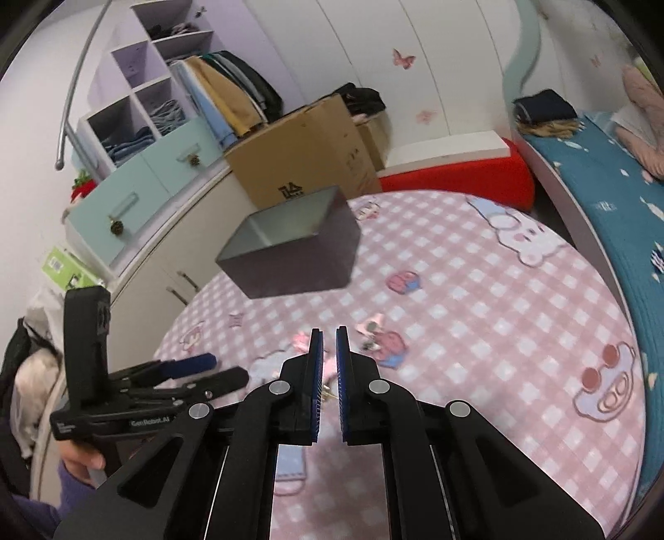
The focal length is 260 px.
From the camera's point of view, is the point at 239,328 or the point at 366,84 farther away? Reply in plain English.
In this photo, of the point at 366,84 and the point at 239,328, the more distant one is the point at 366,84.

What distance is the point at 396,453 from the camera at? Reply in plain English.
Measured from the camera, the point at 396,453 is 4.7 centimeters away.

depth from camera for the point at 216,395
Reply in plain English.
The point at 216,395 appears at a camera distance of 15.9 centimeters.

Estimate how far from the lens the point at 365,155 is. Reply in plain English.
In this image, the depth of the point at 365,155 is roughly 102.3 centimeters.

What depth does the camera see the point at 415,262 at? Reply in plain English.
The range from the camera to the point at 415,262 is 23.6 centimeters.

